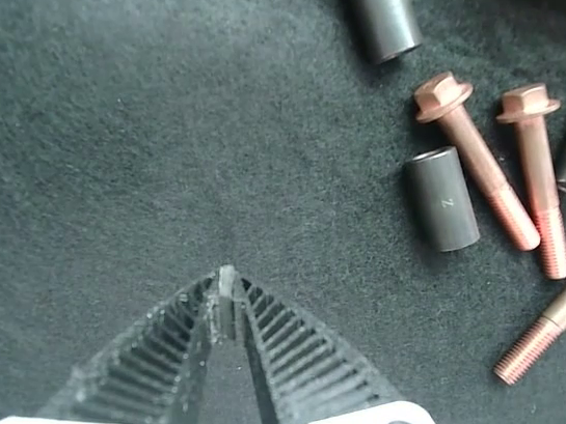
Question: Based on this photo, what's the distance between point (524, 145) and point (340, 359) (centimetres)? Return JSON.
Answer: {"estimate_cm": 11.4}

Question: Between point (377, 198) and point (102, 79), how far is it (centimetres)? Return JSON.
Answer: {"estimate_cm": 9.9}

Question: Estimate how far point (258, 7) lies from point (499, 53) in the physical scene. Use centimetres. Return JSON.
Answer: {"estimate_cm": 8.5}

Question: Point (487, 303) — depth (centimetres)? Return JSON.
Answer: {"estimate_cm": 17.8}

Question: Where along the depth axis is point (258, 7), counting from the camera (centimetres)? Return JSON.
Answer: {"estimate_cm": 15.3}

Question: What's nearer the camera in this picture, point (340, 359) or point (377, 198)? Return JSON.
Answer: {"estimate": "point (340, 359)"}

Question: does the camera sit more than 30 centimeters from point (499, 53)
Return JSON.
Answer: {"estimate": false}

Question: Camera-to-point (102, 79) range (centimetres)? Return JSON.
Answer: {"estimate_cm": 14.6}

